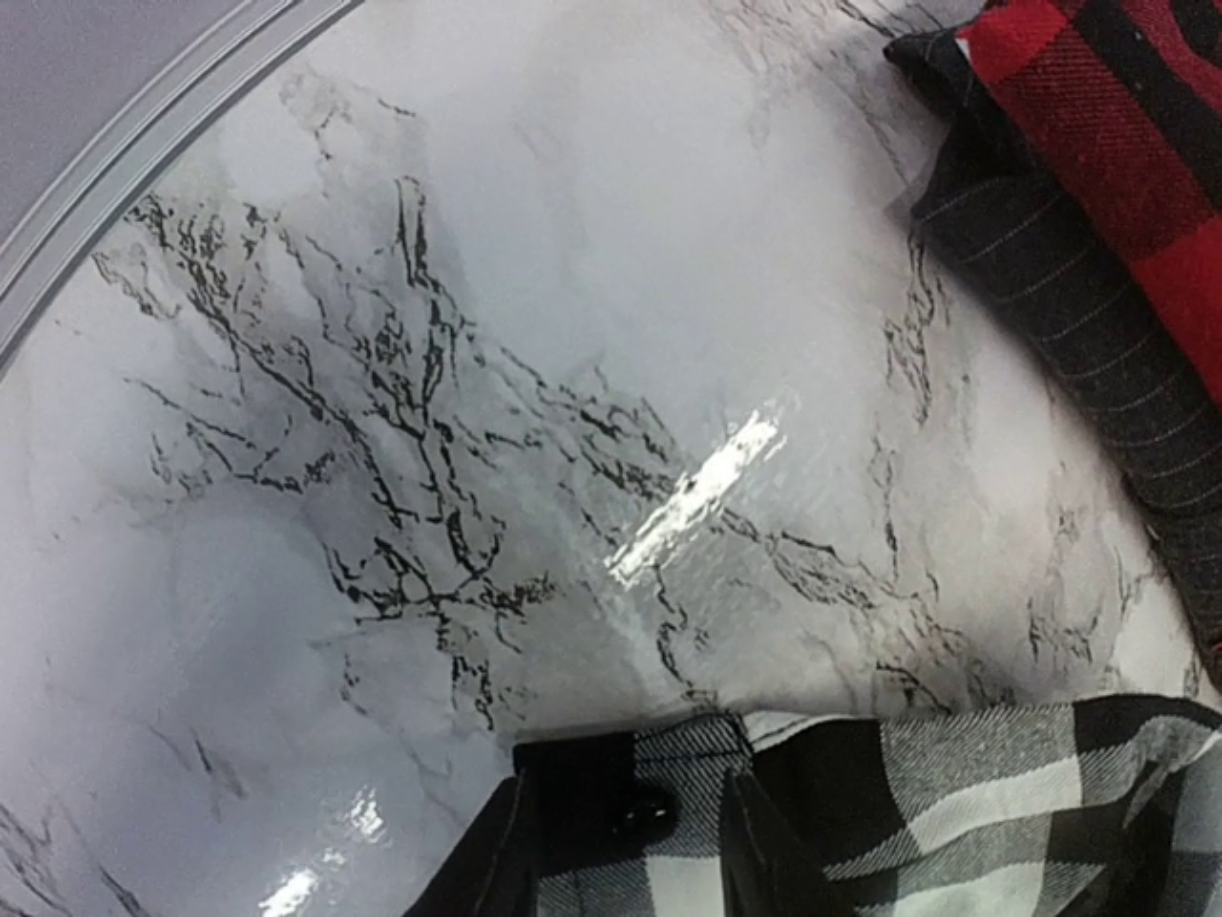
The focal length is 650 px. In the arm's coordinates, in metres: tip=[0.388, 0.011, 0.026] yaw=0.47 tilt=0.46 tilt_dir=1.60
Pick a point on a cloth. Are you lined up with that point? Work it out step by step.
Cloth: at (1110, 85)
Going straight down, the gripper lands at: (610, 762)
Gap right in the image ≈ 0.066 m
Gap up in the image ≈ 0.110 m
Image right, in the arm's axes = (cos(yaw), sin(yaw)) = (cos(0.47), sin(0.47)) = (0.892, 0.453)
Image up, in the arm's axes = (-sin(yaw), cos(yaw)) = (-0.453, 0.892)
Move = gap right * image right + gap up * image up = 0.066 * (0.892, 0.453) + 0.110 * (-0.453, 0.892) = (0.009, 0.128) m
New position = tip + move = (0.388, 0.011) + (0.009, 0.128) = (0.397, 0.139) m
Distance to move = sqrt(0.009^2 + 0.128^2) = 0.128 m
Lined up (within 0.02 m)? 0.128 >= 0.02, so no
